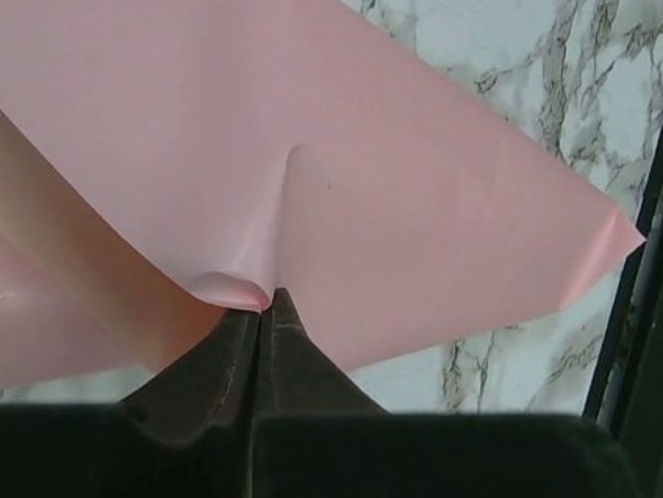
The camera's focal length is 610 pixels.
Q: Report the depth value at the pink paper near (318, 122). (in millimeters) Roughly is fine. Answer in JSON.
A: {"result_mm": 146}
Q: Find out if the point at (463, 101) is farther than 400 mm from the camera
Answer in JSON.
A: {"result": false}
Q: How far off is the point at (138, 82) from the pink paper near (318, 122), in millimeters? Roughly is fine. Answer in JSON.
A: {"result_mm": 43}
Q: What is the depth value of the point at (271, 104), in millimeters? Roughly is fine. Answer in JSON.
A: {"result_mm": 138}
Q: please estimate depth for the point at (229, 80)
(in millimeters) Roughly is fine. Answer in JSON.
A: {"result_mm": 135}
